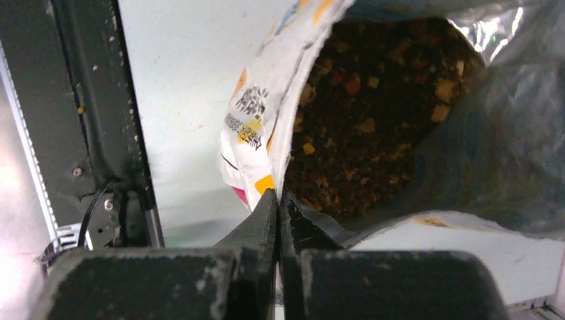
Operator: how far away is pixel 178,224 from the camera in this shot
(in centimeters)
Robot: 42.4 centimeters
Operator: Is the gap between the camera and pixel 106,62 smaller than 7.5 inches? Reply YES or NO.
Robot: NO
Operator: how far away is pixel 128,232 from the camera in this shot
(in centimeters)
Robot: 40.4 centimeters
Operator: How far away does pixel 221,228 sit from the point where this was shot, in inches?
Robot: 17.2 inches
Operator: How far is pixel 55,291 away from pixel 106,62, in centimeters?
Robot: 38.8 centimeters
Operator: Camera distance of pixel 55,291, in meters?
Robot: 0.031 meters
